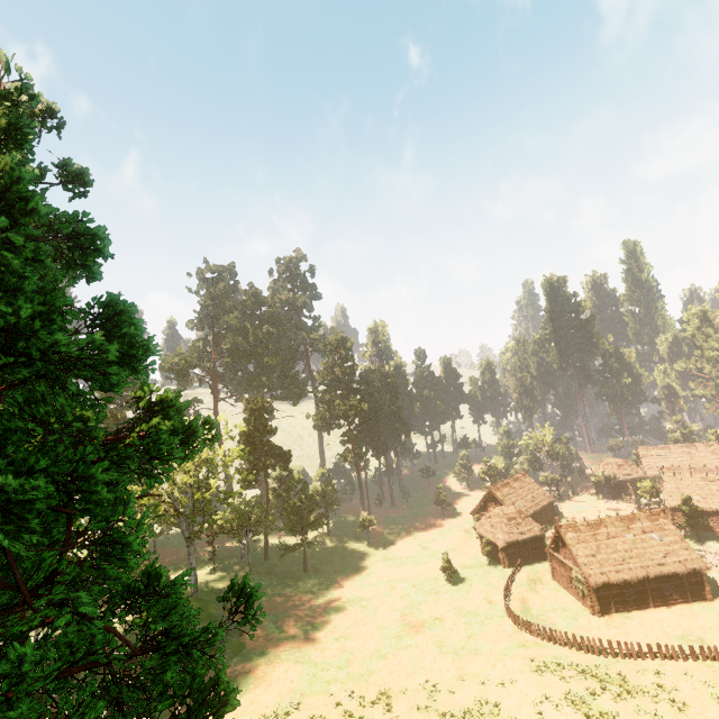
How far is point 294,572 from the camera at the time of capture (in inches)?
2015

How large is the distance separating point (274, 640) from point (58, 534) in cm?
4051

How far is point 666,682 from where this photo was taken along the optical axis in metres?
24.4

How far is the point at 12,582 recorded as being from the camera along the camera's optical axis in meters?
6.48

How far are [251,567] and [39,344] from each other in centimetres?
5368

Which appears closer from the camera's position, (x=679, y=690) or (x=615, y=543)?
(x=679, y=690)

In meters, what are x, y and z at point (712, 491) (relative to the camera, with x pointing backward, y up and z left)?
(-50.25, -18.45, -49.39)

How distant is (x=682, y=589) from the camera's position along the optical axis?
3725 cm

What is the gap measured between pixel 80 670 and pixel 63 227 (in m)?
8.80

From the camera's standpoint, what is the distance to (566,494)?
74.8 m

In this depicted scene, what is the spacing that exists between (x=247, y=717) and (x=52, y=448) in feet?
109

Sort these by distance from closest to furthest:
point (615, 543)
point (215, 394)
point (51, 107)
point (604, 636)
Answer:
1. point (51, 107)
2. point (604, 636)
3. point (615, 543)
4. point (215, 394)

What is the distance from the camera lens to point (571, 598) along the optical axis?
40562mm

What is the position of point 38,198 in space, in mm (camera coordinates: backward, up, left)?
(-5848, 2622, 5217)

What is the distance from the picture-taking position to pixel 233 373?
72750 mm

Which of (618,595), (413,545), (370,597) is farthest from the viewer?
(413,545)

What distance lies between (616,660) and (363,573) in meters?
31.1

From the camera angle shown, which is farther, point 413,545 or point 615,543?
point 413,545

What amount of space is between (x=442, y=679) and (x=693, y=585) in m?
29.1

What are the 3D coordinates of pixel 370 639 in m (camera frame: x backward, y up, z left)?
(-36.41, -28.39, -1.08)

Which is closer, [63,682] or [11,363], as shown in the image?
[11,363]

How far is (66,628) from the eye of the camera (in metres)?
7.80

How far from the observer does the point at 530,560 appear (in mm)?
48250
